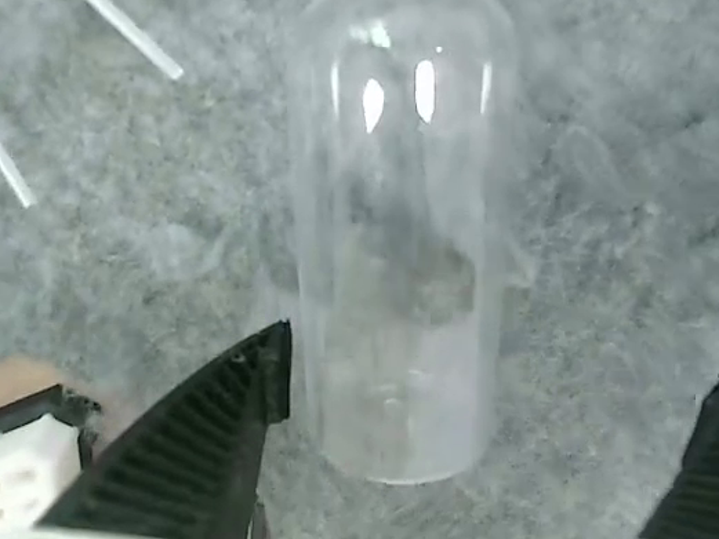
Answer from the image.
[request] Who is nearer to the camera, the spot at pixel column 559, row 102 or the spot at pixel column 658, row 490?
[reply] the spot at pixel column 559, row 102
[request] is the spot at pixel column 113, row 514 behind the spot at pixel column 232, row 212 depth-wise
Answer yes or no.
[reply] no
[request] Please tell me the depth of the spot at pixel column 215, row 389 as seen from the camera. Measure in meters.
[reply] 0.110m
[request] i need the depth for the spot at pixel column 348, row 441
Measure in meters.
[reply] 0.173m
